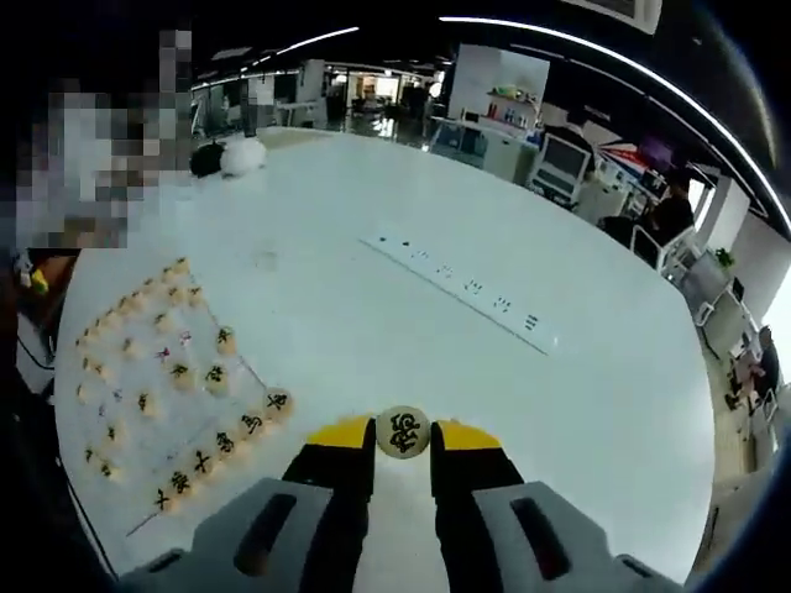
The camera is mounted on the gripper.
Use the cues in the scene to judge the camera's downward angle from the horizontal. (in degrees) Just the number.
44
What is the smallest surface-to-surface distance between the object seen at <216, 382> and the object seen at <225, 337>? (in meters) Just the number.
0.020
